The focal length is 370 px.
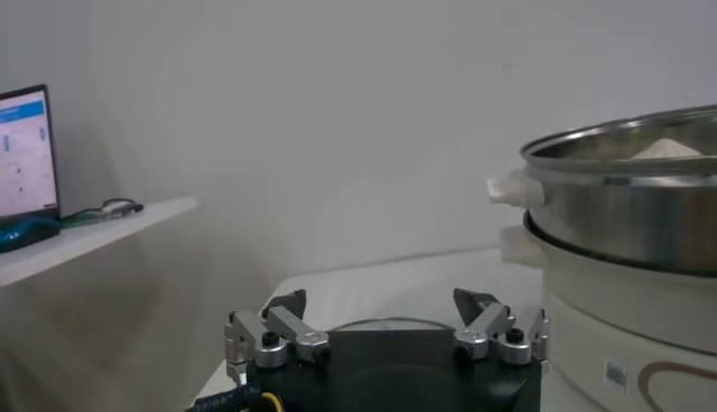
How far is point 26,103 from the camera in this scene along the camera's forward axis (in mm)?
683

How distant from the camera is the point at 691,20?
577 mm

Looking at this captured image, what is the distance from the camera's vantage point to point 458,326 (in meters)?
0.475

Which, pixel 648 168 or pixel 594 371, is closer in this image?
pixel 648 168

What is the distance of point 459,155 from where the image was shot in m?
0.679

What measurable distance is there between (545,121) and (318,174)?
42.3 cm

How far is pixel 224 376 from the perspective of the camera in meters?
0.471

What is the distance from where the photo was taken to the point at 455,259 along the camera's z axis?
0.685 meters

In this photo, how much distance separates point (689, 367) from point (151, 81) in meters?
0.867

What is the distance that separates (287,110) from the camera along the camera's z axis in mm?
699

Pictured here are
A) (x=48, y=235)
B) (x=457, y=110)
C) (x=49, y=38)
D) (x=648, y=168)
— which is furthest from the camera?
(x=49, y=38)

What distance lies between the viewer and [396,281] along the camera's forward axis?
0.643 m

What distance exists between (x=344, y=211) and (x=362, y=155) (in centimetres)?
11.6

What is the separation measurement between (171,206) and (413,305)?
16.58 inches

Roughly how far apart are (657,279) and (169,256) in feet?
2.749

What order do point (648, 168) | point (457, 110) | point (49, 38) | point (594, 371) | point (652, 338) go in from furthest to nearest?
point (49, 38), point (457, 110), point (594, 371), point (652, 338), point (648, 168)

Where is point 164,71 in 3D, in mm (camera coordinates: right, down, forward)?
(-386, -269, 711)

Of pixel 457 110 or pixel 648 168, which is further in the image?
pixel 457 110

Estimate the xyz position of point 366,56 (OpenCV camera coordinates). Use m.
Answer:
(0.009, -0.274, 0.658)

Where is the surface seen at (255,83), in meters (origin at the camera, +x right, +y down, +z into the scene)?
(-0.201, -0.238, 0.694)

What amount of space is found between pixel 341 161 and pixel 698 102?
2.008 ft

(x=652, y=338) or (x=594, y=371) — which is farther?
(x=594, y=371)

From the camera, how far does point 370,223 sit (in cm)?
73.1
